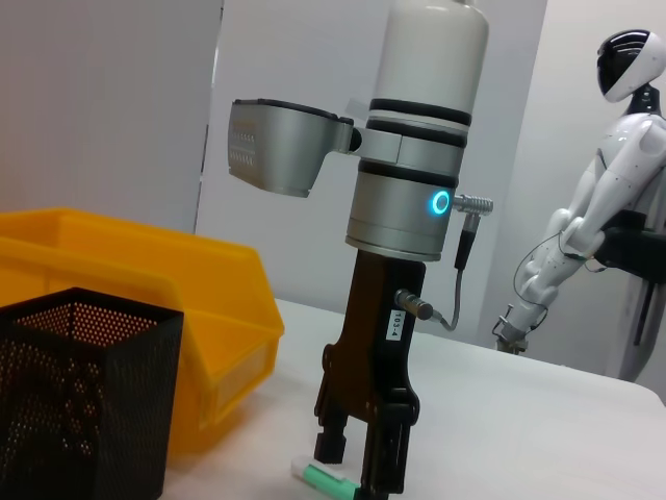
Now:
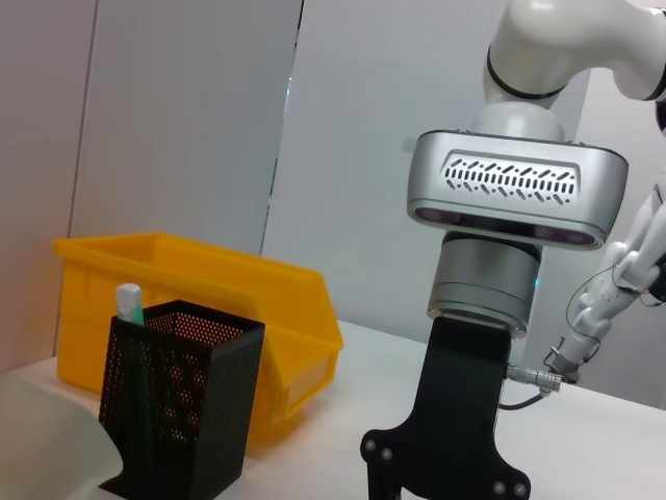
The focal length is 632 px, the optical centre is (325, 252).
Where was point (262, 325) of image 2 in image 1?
[180, 314]
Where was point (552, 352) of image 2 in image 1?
[500, 321]
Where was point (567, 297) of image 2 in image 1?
[515, 266]
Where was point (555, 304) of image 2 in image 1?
[501, 273]
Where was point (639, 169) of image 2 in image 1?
[581, 135]
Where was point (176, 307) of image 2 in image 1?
[73, 297]
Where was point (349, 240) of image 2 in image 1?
[290, 213]
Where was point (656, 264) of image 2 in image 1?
[601, 229]
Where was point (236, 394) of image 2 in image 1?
[148, 400]
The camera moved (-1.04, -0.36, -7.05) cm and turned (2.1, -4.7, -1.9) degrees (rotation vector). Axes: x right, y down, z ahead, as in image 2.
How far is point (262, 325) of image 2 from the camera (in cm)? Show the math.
Match in image 1: (180, 314)
Lens distortion: small
Corrected for the turn = (180, 314) rotated by (-2.1, 4.7, 1.9) degrees = (231, 332)
Disparity in x = 231 − 262 = -31 px
Pixels from centre = 231 − 325 = -94 px
Depth = (focal length × move right − pixels from centre × move ahead) ÷ disparity = (632 × (-1.04) − (-94) × (-7.05)) ÷ (-31) = (-657.28 − 662.7) ÷ (-31) = -1319.98 ÷ (-31) = 42.6 cm
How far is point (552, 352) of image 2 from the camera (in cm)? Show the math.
Match in image 1: (500, 321)
Lens distortion: small
Corrected for the turn = (500, 321) rotated by (-2.1, 4.7, 1.9) degrees = (555, 354)
Disparity in x = 555 − 552 = 3 px, too small to triangulate
Depth ≈ 211.6 cm
